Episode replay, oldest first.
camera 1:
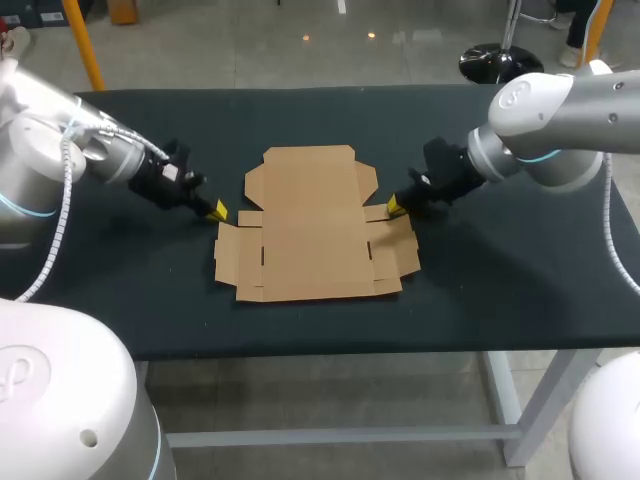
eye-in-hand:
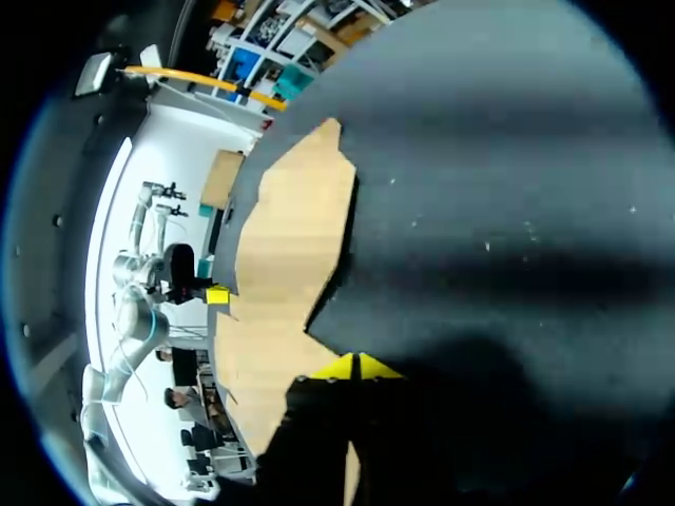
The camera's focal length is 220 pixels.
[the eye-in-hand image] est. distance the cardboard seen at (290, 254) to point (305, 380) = 12 cm
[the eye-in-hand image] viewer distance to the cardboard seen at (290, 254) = 18 cm
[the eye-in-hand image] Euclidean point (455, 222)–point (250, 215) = 31 cm
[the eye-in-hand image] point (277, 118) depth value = 40 cm
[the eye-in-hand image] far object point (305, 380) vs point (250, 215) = point (250, 215)
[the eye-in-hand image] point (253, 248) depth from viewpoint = 27 cm
